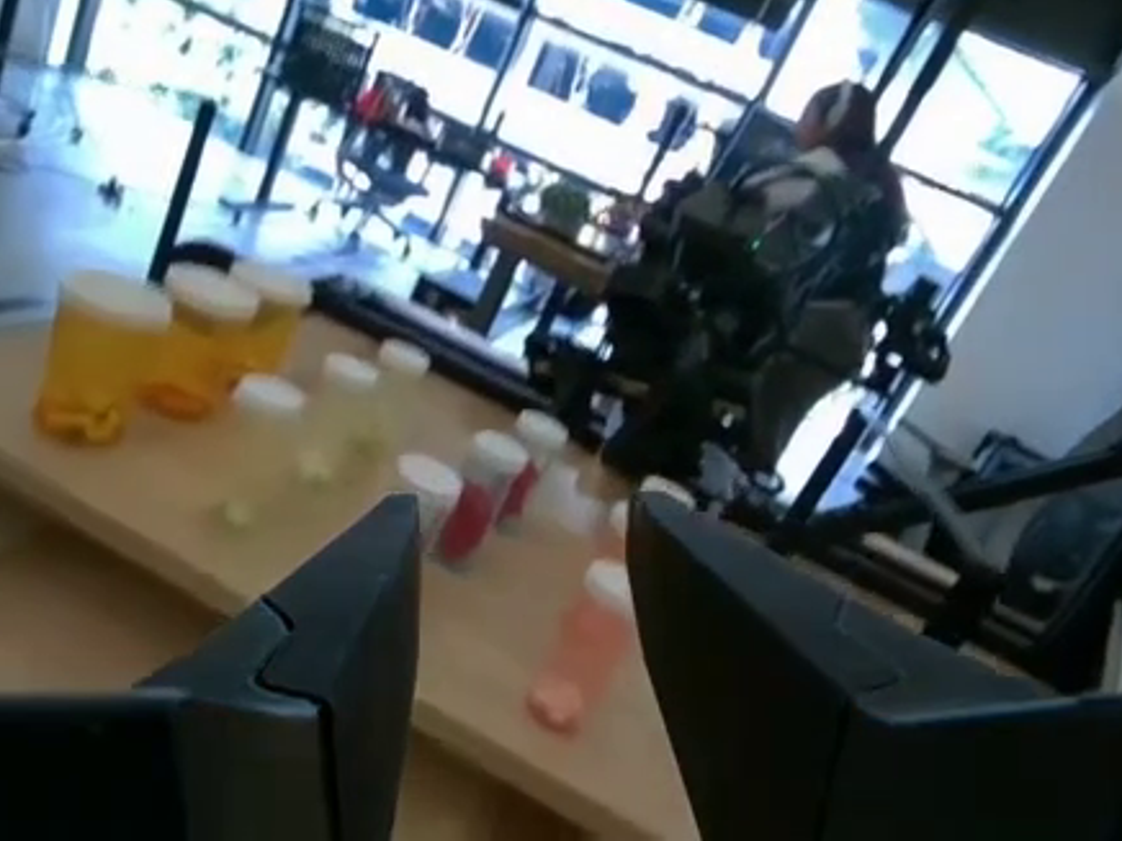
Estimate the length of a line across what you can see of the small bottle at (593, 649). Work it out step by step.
Physical span ≈ 2.4 cm
Endpoints: (560, 633), (620, 663)
Span in the image = √((620 - 560)² + (663 - 633)²) = 67 px
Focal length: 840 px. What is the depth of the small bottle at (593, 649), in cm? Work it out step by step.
Distance = focal length · physical span / span in the image = 840 · 2.4 / 67 = 30.1 cm
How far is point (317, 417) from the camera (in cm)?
39.7
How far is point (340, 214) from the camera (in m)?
2.788
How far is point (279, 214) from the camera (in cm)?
275.8
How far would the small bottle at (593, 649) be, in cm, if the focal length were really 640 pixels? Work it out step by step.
Distance = focal length · physical span / span in the image = 640 · 2.4 / 67 = 22.9 cm
